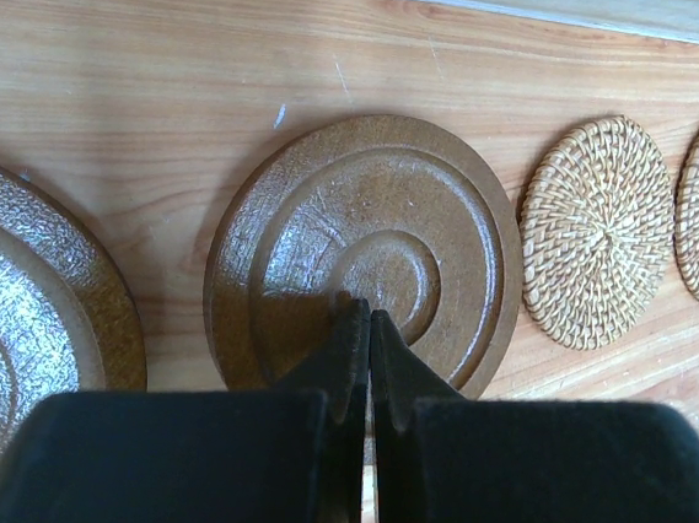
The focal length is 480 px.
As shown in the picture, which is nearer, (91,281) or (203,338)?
(91,281)

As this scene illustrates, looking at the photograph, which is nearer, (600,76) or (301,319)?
(301,319)

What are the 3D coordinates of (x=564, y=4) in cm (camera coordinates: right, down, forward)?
(7.3, -8.8, 15.7)

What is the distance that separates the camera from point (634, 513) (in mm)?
29

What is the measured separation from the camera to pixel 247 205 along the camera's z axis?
0.417 ft

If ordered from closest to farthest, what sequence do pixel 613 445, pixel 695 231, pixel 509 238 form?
pixel 613 445, pixel 509 238, pixel 695 231

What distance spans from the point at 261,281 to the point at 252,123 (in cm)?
4.4

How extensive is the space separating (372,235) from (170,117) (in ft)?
0.210

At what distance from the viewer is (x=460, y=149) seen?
150 mm

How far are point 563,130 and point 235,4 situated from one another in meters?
0.130

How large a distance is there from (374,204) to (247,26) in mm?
59

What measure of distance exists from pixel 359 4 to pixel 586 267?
13.3 centimetres

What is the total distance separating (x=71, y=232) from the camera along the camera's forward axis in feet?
0.359

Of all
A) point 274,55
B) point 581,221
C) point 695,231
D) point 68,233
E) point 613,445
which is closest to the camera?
point 613,445

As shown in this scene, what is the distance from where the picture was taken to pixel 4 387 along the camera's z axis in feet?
0.353

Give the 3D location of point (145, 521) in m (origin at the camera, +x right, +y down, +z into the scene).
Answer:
(-0.013, 0.016, 0.030)

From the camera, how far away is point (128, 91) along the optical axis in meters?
0.119

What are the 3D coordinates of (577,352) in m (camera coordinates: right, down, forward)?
(0.101, 0.041, 0.208)

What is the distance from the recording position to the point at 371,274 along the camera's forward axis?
0.485 ft

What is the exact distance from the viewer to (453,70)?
0.521ft

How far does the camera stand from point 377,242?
14.6cm

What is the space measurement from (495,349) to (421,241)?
0.166ft

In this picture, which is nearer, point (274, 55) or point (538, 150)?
point (274, 55)
